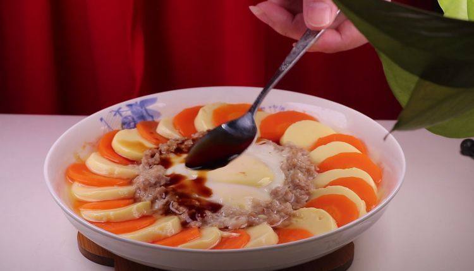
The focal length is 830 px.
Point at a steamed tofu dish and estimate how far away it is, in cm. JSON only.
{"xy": [232, 193], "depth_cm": 48.2}
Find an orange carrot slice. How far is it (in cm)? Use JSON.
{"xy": [352, 163], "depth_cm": 52.5}
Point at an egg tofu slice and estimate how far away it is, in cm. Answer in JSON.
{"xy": [118, 213], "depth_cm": 47.1}
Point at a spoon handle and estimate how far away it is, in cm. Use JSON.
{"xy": [292, 60], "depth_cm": 49.5}
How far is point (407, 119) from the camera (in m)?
0.259
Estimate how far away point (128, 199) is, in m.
0.498
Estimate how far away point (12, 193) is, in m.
0.544
